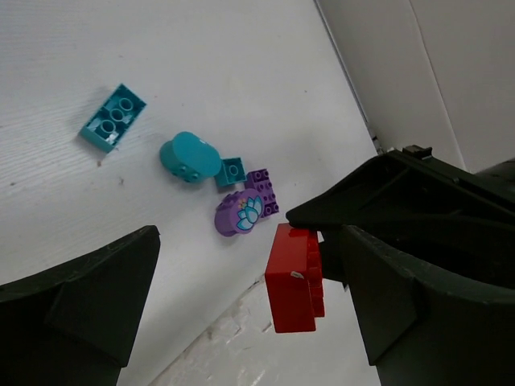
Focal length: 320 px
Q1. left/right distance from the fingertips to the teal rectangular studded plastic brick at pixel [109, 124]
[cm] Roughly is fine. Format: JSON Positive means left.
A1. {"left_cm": 14}

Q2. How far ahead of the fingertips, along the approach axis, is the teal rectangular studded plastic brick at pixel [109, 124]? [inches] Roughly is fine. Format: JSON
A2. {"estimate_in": 6}

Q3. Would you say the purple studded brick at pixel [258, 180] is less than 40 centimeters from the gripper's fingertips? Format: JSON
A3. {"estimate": true}

